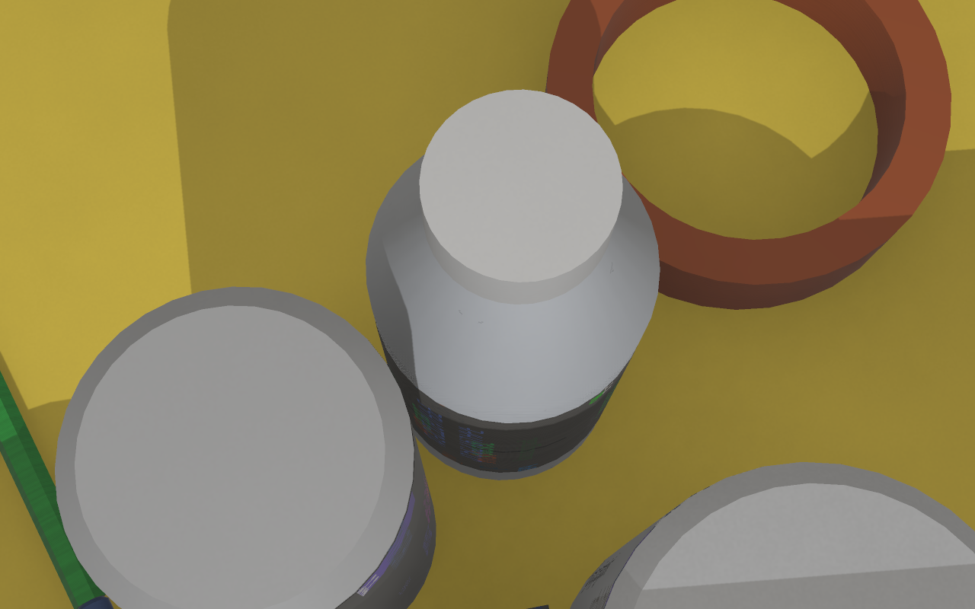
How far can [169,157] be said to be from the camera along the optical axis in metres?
0.353

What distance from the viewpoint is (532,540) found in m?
0.330

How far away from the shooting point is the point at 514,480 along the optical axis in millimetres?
334

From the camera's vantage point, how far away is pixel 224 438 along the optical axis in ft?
0.659

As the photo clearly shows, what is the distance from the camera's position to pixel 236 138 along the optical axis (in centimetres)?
35.5

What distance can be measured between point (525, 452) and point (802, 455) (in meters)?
0.083

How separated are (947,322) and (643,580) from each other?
0.519 feet

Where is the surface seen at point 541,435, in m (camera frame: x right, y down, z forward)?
(0.011, 0.026, 0.272)

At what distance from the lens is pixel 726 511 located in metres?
0.223

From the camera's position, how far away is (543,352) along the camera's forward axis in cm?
22.7

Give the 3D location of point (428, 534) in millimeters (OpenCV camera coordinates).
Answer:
(-12, 47, 280)

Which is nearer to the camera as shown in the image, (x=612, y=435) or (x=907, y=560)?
(x=907, y=560)

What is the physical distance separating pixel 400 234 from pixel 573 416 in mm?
55

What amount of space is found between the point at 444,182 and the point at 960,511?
0.190 meters

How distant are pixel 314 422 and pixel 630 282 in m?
0.061

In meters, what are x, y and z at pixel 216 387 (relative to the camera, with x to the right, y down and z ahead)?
(-0.040, 0.012, 0.203)

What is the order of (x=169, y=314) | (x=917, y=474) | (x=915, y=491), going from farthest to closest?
(x=917, y=474)
(x=915, y=491)
(x=169, y=314)

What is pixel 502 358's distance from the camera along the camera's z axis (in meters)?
0.227

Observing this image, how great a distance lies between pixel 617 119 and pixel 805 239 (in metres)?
0.062

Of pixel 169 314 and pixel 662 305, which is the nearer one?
pixel 169 314

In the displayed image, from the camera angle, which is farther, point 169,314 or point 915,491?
point 915,491

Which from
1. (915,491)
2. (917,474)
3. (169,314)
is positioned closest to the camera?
(169,314)

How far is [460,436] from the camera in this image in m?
0.278
